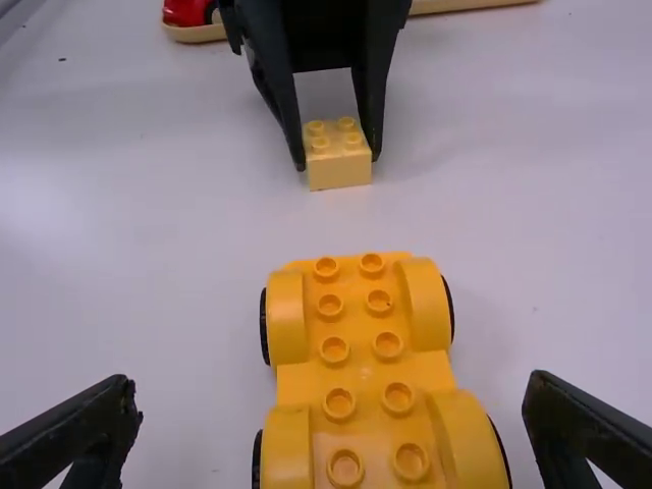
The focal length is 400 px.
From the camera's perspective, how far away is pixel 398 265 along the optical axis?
5.30 inches

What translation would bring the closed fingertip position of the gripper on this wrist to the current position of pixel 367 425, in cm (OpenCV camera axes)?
(1.0, 1.1, 1.0)

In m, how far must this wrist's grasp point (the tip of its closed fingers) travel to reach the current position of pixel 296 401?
0.02

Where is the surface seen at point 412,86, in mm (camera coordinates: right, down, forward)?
(60, -115, 280)

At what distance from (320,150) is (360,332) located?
10.1 cm

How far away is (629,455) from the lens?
63 millimetres

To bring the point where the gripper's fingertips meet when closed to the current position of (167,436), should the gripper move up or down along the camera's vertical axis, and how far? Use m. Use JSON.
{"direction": "down", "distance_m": 0.025}

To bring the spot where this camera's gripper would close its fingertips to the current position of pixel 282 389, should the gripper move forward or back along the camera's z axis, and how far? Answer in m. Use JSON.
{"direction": "forward", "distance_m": 0.019}

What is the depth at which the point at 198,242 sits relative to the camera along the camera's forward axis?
0.611 feet

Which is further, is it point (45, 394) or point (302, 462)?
point (45, 394)

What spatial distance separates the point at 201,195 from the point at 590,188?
197 mm

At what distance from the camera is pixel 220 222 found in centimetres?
19.5

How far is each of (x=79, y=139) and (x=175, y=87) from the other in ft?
0.27

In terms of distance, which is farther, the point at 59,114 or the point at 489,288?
the point at 59,114

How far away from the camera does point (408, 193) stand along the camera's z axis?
0.20 meters

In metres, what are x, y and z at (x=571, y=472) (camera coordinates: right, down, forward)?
(0.049, 0.045, 0.080)

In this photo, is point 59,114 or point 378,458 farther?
point 59,114

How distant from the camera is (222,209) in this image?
20.1 centimetres

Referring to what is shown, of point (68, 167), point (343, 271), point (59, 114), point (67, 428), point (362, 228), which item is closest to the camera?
point (67, 428)

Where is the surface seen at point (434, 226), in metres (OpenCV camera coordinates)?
(0.050, -0.010, 0.185)

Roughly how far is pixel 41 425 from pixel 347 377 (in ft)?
0.24

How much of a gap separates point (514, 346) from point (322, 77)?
235 mm

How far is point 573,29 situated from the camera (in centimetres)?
33.5

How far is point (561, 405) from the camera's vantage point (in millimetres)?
79

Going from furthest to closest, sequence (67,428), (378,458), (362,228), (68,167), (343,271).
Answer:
(68,167), (362,228), (343,271), (378,458), (67,428)

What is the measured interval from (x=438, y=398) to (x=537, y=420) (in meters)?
0.02

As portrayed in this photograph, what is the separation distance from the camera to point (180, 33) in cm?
34.2
